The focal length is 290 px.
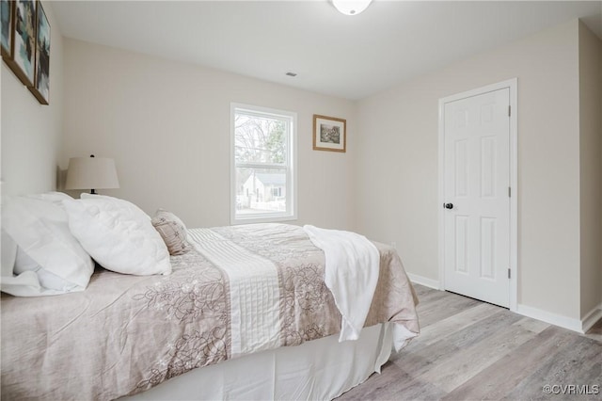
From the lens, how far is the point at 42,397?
92cm

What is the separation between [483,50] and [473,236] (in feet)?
6.16

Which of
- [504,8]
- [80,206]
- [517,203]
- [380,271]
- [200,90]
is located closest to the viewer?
[80,206]

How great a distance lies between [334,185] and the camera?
14.2 ft

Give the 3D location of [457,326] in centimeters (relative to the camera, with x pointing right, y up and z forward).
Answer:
(132, -106, 246)

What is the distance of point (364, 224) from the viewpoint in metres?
4.41

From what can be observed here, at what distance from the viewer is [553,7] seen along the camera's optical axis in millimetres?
2188

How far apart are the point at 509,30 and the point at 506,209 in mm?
1588

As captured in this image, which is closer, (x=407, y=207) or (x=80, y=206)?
(x=80, y=206)

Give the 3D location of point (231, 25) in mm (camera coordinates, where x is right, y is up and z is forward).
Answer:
(-582, 1470, 2455)

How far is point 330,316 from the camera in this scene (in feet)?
5.02

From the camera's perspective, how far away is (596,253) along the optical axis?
2.62 meters

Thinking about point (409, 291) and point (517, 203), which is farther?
point (517, 203)

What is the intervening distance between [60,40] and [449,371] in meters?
3.95

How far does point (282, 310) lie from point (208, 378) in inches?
17.1

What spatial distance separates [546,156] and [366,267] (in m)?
2.11

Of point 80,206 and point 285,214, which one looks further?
point 285,214

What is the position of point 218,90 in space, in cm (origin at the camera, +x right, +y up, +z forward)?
(-95, 127, 337)

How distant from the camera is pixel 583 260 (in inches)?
95.0

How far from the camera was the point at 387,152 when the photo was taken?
13.2 ft

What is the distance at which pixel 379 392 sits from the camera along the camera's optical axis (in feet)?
5.39

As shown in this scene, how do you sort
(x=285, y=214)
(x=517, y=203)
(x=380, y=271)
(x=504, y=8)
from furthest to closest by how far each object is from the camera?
1. (x=285, y=214)
2. (x=517, y=203)
3. (x=504, y=8)
4. (x=380, y=271)

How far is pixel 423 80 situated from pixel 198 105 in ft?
8.75
